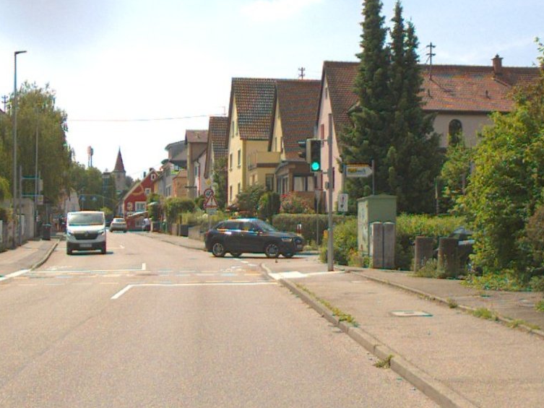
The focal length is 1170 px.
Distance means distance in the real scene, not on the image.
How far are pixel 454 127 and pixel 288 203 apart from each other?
11925 mm

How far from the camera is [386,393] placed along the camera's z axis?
10.1 metres

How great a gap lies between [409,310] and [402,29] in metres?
42.7

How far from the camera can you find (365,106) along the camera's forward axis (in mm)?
59210

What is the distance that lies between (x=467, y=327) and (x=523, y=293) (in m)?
4.99

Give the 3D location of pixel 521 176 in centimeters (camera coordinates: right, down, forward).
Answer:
(477, -50, 2236)

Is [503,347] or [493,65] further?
[493,65]

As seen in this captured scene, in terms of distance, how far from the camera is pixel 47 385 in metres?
10.5

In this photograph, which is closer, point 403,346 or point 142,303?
point 403,346

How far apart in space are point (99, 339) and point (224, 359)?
9.77ft

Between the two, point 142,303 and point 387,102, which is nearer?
point 142,303

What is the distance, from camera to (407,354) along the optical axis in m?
12.1

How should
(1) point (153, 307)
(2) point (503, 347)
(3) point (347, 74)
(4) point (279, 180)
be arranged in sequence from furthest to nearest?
(4) point (279, 180)
(3) point (347, 74)
(1) point (153, 307)
(2) point (503, 347)

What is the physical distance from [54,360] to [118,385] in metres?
1.96

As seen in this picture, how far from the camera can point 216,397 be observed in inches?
384

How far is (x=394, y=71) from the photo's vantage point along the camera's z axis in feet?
193

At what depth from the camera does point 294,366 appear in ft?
39.0

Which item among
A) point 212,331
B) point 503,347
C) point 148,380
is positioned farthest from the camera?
point 212,331

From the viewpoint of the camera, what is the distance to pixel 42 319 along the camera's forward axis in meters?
18.5

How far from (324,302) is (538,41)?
404 inches

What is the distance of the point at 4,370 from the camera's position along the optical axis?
1152cm

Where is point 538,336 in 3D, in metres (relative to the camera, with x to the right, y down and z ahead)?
(3.03, 1.43, 13.34)

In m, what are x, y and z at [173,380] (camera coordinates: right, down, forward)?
(-0.92, 1.57, 10.87)
